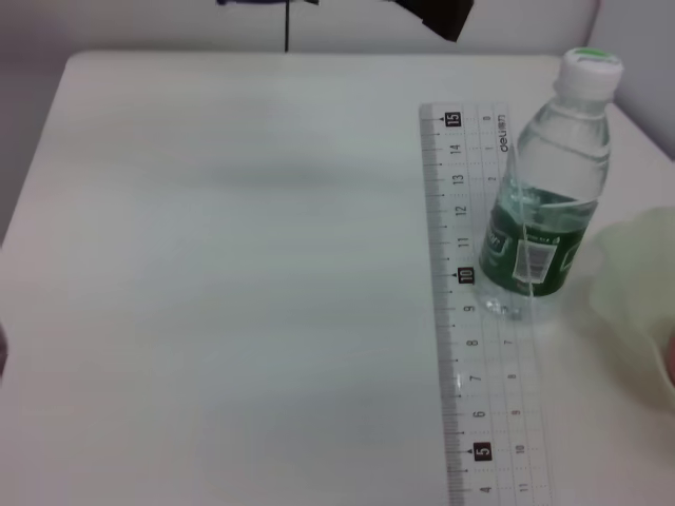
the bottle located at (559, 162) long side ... 0.18 meters
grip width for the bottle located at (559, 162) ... 0.06 meters
